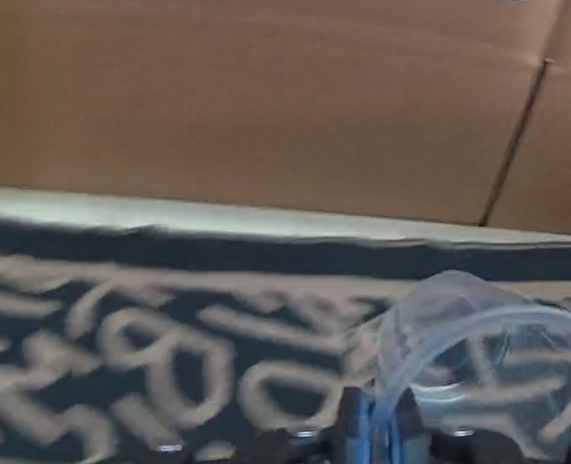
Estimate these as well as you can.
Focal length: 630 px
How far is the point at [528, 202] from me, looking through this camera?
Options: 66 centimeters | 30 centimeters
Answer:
30 centimeters
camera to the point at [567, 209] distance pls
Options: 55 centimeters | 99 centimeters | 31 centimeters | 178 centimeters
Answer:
31 centimeters
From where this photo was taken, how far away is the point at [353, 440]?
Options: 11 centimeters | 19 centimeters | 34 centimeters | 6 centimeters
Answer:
11 centimeters
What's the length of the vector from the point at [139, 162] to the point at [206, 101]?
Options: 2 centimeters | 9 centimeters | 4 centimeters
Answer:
4 centimeters
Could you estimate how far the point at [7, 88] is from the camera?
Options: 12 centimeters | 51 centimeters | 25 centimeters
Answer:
25 centimeters
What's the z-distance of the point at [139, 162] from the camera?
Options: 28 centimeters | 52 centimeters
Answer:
28 centimeters
